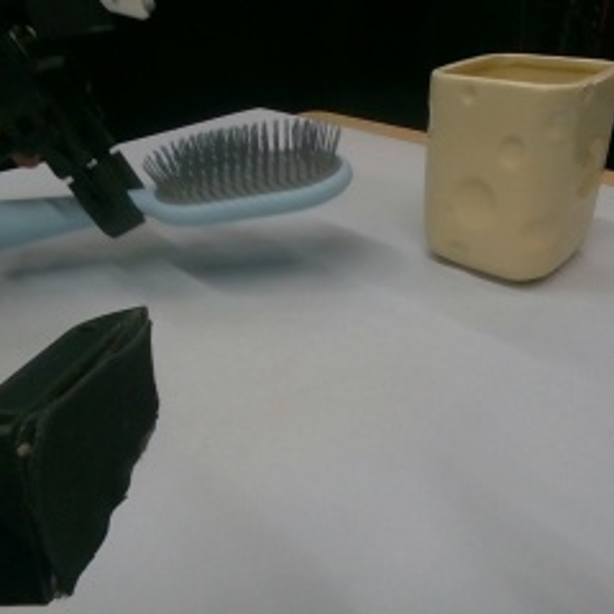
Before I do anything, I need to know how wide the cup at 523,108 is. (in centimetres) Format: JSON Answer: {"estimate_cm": 9.8}
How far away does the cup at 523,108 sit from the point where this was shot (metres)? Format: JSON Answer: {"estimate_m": 0.268}
